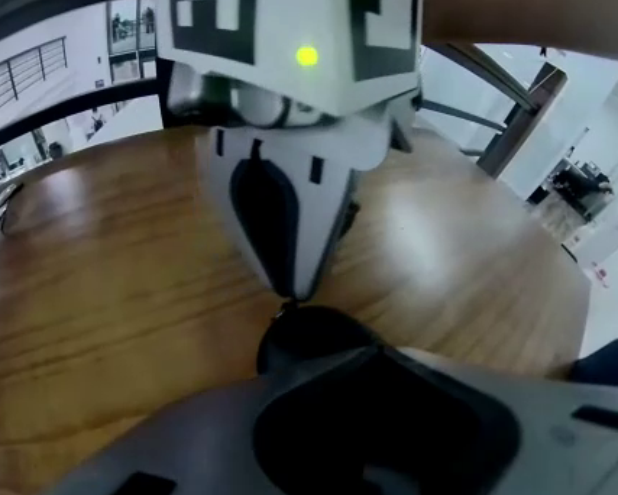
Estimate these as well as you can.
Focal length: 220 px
For this photo, is point [322, 294] or point [495, 245] closer to the camera?
[A] point [322, 294]
[B] point [495, 245]
A
I want to know how far point [527, 110] is from the camera.
[A] 485 mm
[B] 682 mm
B
From the camera, how far is point [229, 243]?
[A] 138 mm
[B] 205 mm
B
camera to point [287, 172] distance pls
[A] 248 mm
[B] 54 mm
[C] 25 mm
[D] 116 mm
D
Checking: how far is point [433, 222] from my camera right now?
[A] 601 mm
[B] 262 mm
[C] 397 mm
[D] 173 mm
B
